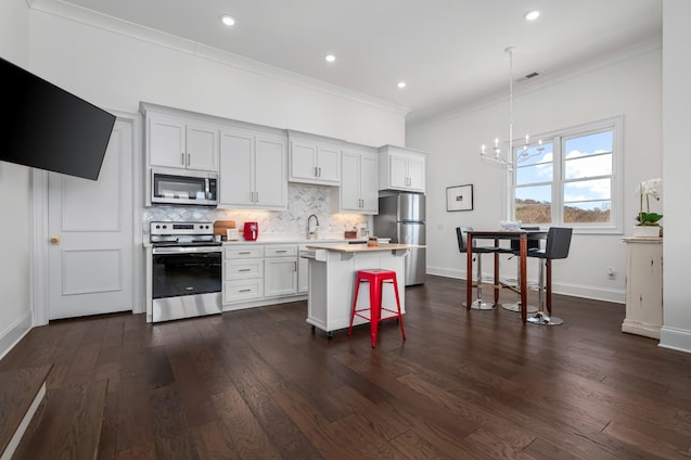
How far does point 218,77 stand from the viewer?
4715 mm

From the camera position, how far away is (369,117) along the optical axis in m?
6.31

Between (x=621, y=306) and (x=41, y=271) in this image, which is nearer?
(x=41, y=271)

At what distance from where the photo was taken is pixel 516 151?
598 centimetres

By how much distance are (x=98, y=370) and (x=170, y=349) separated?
0.53 m

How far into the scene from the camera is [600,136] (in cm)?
494

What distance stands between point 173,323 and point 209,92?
3.15m

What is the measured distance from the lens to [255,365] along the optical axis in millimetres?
2563

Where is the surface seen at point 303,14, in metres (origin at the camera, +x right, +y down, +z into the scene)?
(-0.50, -2.52, 3.83)

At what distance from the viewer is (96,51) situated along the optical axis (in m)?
3.89

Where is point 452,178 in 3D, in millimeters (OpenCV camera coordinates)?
(2304, -1106, 7032)

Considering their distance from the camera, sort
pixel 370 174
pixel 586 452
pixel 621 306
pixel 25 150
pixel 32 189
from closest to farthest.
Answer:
pixel 586 452
pixel 25 150
pixel 32 189
pixel 621 306
pixel 370 174

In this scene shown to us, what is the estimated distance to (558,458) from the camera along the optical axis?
1.53m

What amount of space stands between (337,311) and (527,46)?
4338 millimetres

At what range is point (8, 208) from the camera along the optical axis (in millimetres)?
2867

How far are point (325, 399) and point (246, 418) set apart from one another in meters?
0.48

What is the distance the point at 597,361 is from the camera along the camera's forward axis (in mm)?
2643

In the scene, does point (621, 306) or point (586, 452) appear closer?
point (586, 452)

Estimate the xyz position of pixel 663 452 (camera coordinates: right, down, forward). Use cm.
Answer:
(152, 107, 157)

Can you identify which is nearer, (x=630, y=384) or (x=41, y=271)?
(x=630, y=384)

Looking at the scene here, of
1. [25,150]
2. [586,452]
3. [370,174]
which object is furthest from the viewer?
[370,174]

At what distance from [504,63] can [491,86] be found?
2.74 feet

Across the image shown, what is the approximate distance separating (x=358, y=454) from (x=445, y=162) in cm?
653
